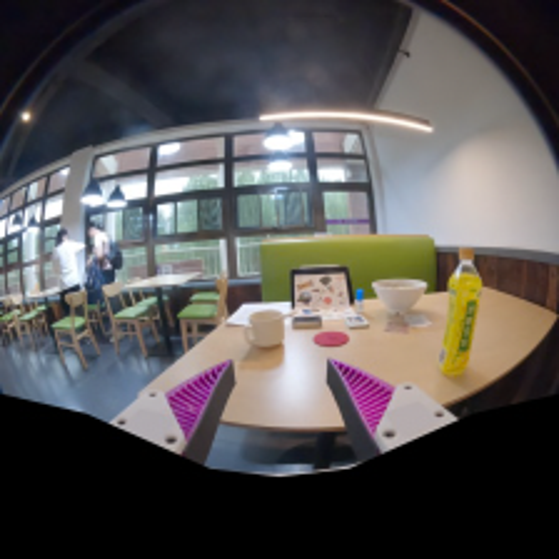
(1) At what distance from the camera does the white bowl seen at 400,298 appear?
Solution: 0.61 metres
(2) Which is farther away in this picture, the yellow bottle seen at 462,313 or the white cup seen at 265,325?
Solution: The white cup
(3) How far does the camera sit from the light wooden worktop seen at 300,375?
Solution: 0.38 metres
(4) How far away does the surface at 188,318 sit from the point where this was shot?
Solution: 1.99 metres
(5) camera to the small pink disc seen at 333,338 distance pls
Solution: 0.54 metres
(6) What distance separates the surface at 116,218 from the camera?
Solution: 2.94 metres
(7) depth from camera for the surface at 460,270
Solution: 0.26 metres
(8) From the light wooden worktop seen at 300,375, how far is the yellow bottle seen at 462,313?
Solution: 0.31 metres
